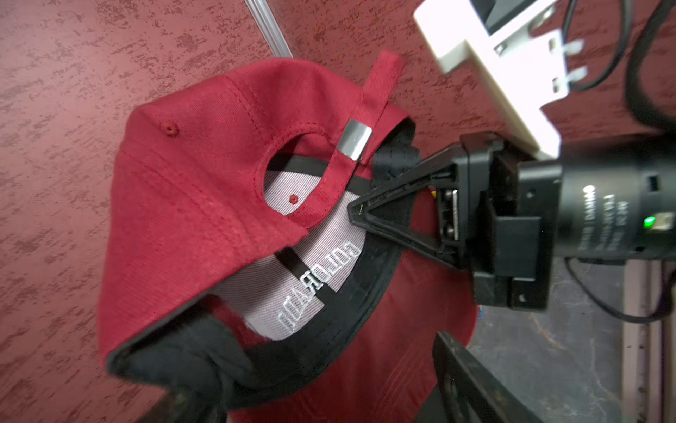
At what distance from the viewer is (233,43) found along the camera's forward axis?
58.1 cm

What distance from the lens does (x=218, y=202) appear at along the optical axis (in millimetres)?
108

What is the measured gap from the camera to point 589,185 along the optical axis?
101 mm

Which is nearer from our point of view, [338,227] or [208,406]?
[208,406]

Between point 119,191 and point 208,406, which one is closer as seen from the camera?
point 208,406

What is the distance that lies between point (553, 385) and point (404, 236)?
372mm

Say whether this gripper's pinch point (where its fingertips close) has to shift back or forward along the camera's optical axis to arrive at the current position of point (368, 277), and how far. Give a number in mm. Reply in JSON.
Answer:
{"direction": "forward", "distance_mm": 71}

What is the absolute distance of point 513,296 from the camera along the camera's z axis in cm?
10.7

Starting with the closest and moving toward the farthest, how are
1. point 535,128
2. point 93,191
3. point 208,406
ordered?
point 208,406, point 535,128, point 93,191

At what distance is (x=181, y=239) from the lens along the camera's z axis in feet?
0.30

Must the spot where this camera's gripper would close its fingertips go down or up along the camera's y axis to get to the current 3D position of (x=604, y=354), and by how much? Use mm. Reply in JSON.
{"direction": "down", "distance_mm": 135}

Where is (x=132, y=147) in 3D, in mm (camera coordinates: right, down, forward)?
(-96, -28, 113)

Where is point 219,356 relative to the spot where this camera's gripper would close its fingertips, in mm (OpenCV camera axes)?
(-40, -3, -13)

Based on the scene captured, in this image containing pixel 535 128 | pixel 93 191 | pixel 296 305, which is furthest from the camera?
pixel 93 191

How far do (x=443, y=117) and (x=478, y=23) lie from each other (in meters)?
0.47

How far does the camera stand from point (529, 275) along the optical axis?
0.332 feet

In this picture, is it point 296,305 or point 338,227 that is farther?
point 338,227

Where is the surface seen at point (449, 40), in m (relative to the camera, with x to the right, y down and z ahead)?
(0.052, -0.072, 0.108)

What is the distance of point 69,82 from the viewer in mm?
404

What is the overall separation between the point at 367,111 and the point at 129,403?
30.22 inches

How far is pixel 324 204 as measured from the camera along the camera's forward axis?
0.17m

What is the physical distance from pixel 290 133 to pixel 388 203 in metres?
0.09

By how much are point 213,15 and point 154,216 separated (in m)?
0.65

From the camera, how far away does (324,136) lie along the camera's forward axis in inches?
7.01

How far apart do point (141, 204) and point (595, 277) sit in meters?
0.59

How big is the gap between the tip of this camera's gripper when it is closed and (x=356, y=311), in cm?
6.2

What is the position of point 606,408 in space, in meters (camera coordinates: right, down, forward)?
(0.336, 0.230, 0.293)
